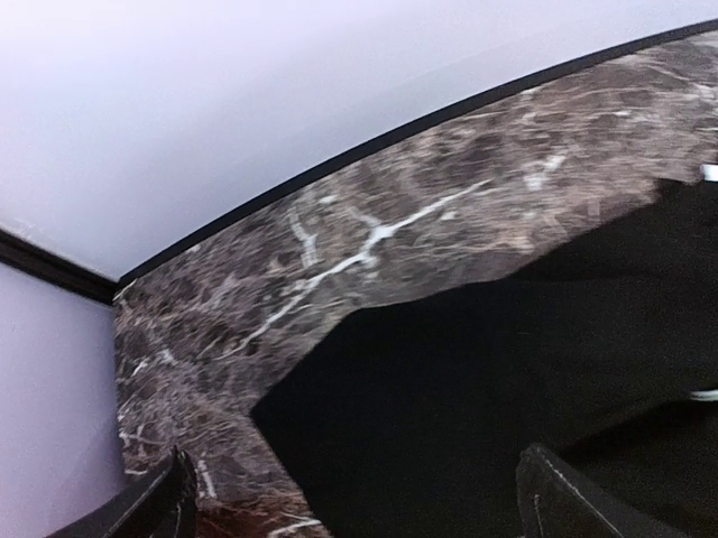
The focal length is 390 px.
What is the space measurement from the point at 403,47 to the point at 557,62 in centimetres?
17.7

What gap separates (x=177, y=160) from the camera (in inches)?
13.48

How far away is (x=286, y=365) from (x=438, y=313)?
0.132m

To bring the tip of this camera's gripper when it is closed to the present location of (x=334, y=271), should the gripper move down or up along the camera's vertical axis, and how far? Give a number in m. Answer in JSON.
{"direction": "up", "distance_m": 0.053}

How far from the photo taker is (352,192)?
13.77 inches

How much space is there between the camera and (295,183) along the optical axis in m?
0.395

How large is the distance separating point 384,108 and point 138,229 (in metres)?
0.307

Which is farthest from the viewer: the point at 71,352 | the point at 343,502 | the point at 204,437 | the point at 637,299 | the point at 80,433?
the point at 71,352

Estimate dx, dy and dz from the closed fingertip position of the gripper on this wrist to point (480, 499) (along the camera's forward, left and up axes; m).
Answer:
(0.129, -0.088, -0.103)

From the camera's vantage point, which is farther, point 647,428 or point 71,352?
point 71,352

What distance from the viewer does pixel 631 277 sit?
23.0 centimetres

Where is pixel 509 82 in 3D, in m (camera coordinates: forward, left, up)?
(0.336, -0.163, 0.191)

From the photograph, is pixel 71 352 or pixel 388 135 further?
pixel 71 352

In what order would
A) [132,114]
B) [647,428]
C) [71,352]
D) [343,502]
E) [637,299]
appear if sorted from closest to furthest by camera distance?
[647,428]
[637,299]
[343,502]
[132,114]
[71,352]

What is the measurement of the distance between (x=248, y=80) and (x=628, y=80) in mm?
366

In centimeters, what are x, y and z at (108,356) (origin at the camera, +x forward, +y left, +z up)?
(45.1, 33.3, -11.9)

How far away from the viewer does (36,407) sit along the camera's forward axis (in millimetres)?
320

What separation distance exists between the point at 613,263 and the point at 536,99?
0.176 m

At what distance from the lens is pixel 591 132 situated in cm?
28.0

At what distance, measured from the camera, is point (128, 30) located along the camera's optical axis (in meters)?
0.216

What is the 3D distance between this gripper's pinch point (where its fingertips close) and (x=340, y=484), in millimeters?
200

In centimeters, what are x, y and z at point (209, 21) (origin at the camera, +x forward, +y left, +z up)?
(23.3, 10.5, 18.6)

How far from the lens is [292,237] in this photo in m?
0.358

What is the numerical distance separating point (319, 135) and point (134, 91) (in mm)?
179

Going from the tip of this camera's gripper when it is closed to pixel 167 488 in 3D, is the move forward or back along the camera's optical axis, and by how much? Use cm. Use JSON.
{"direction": "back", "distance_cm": 1.8}

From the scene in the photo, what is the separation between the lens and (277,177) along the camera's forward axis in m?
0.396

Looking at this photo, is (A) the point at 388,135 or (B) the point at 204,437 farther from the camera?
(A) the point at 388,135
